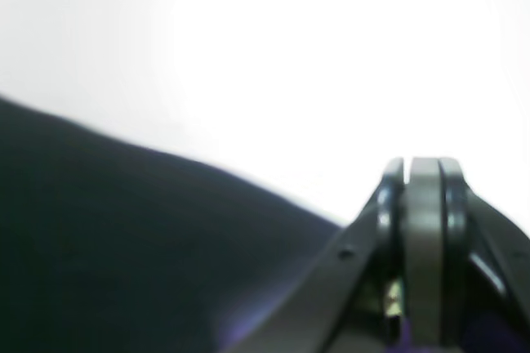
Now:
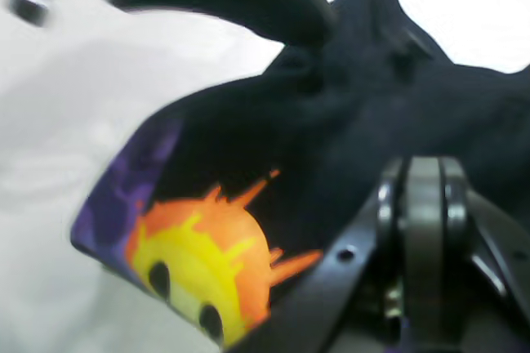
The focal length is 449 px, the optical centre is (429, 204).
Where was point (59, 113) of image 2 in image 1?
out of view
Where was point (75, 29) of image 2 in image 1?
out of view
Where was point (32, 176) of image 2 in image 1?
out of view
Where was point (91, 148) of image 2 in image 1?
out of view
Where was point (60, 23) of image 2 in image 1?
out of view
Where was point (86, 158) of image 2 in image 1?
out of view
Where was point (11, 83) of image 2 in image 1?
out of view
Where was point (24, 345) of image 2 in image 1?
out of view
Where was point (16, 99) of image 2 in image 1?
out of view
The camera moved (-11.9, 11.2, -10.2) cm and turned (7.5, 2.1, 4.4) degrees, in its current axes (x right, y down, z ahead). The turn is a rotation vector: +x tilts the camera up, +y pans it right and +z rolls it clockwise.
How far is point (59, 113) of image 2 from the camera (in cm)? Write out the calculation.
Same point in image 1: out of view, so can't triangulate
Estimated depth: about 29.5 cm
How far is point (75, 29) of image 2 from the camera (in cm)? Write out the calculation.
Same point in image 1: out of view, so can't triangulate
Estimated depth: about 32.8 cm
